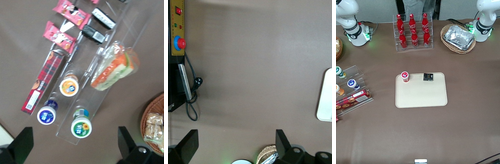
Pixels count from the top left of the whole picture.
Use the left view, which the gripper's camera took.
- the green-lidded cup seen at (81, 127) depth (from camera): 38.4 centimetres
- end effector approach offset of the orange-lidded cup seen at (68, 87): 26.9 centimetres
- sideways move to the blue-lidded cup seen at (47, 116): left 10.9 centimetres
- forward reach from the jaw tips to the blue-lidded cup seen at (47, 116): 27.3 centimetres
- the orange-lidded cup seen at (68, 87) left/right of gripper: left
